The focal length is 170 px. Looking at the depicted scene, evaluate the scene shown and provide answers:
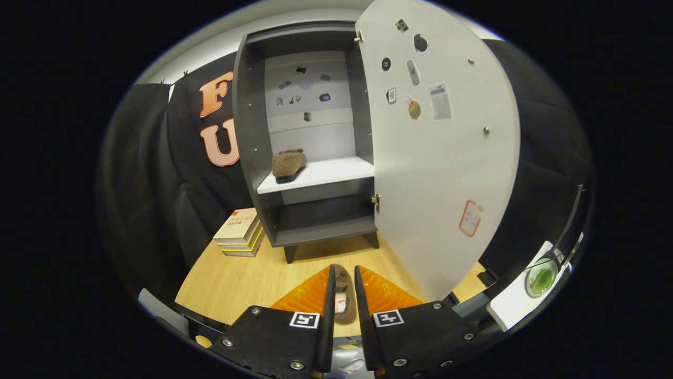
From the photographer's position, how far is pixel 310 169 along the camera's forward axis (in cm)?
56.1

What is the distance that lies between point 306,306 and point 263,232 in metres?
0.687

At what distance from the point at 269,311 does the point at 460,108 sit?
268 millimetres

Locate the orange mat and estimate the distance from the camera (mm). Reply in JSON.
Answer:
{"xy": [305, 297], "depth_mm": 87}

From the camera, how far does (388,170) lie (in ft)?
1.218

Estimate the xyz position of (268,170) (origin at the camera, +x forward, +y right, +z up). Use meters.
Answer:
(0.534, -0.244, 0.100)

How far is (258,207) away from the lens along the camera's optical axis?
16.58 inches

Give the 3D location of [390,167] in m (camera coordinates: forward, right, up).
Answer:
(0.360, 0.106, 0.072)

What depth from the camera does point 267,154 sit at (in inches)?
21.92

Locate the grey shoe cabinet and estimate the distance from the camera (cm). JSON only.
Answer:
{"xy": [252, 158], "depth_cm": 41.0}

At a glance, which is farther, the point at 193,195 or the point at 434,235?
the point at 193,195

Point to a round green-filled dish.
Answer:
(540,276)

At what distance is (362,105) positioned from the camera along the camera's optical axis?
0.507 m

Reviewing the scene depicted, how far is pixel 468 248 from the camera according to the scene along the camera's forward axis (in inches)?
6.83

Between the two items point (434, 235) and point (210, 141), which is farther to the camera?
point (210, 141)

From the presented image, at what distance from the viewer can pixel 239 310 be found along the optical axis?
1.042 ft

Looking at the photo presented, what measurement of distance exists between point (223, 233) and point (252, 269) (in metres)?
0.194

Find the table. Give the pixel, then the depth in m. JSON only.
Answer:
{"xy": [226, 279], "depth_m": 0.436}

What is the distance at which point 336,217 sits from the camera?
0.575 metres

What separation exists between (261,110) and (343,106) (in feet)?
1.085

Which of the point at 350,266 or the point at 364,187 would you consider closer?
the point at 350,266
